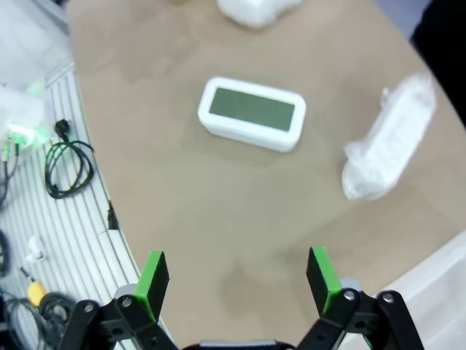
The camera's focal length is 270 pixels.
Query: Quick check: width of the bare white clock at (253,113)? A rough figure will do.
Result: 8 cm.
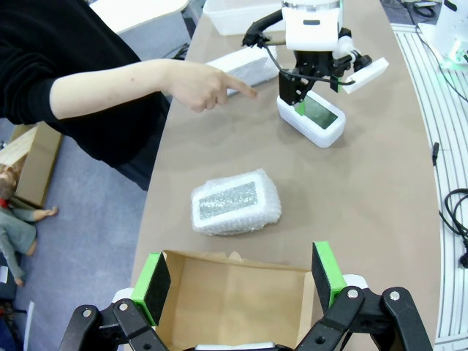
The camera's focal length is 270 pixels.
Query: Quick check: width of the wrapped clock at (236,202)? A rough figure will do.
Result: 10 cm.
